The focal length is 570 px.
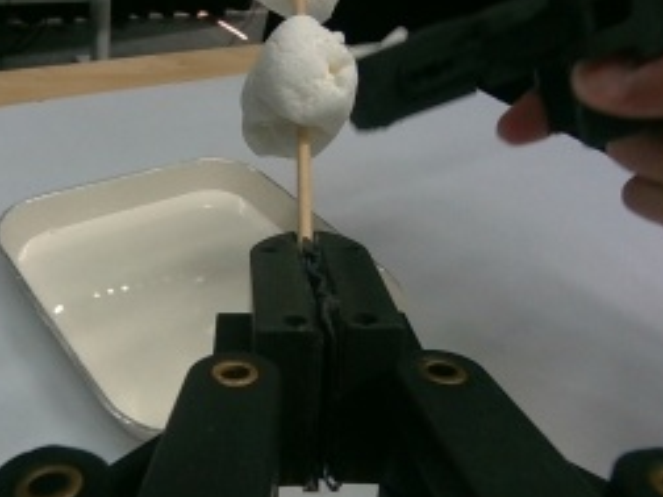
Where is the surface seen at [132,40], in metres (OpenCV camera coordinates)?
(-0.757, -0.791, 2.103)

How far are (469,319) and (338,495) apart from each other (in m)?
0.13

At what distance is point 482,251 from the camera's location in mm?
359

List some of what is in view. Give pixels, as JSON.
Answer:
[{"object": "wooden skewer", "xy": [303, 190]}]

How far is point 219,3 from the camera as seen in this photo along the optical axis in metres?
2.43

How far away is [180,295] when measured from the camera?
257 millimetres

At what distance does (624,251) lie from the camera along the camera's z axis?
1.323 ft

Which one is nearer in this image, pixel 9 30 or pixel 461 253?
pixel 461 253

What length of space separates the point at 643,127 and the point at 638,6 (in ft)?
0.18

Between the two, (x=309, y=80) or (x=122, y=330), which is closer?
(x=309, y=80)

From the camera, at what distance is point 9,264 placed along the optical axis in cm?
22.1

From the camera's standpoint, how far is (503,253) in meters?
0.36

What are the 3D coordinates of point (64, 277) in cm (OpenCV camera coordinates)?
(-12.2, 1.3, 24.6)

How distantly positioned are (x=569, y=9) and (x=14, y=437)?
215 mm

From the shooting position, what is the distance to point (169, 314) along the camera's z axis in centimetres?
24.7

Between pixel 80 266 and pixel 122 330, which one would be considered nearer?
pixel 122 330

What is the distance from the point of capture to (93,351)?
0.22 meters

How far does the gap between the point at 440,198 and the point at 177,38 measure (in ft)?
6.90
